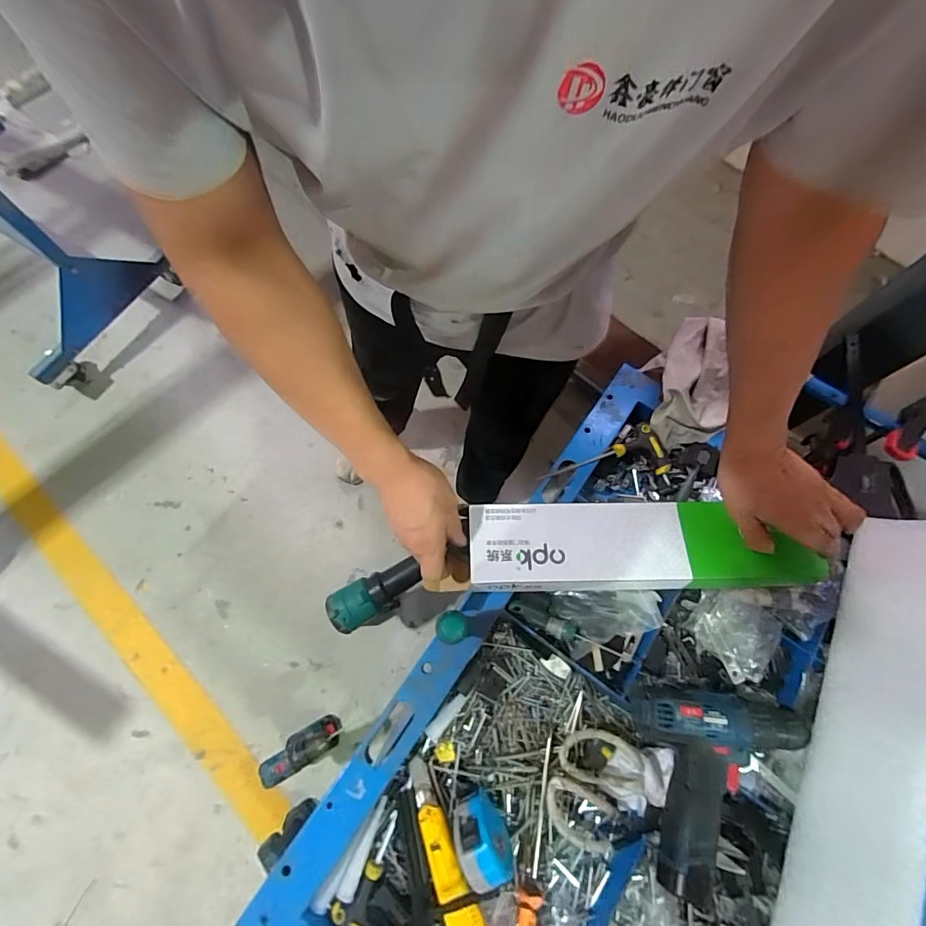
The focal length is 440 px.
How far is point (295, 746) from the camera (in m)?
1.006
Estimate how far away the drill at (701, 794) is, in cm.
45.6
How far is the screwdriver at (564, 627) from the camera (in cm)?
52.0
